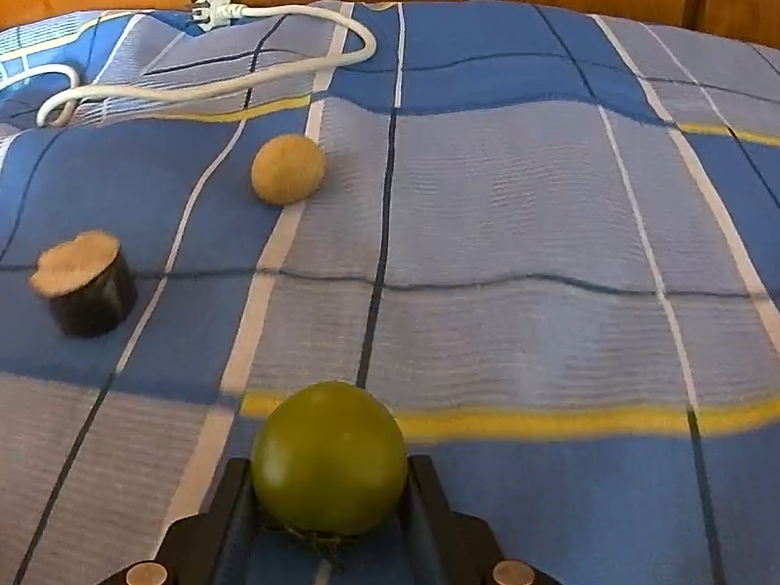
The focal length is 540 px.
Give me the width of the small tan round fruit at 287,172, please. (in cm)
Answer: 2.9
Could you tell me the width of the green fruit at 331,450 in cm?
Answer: 3.1
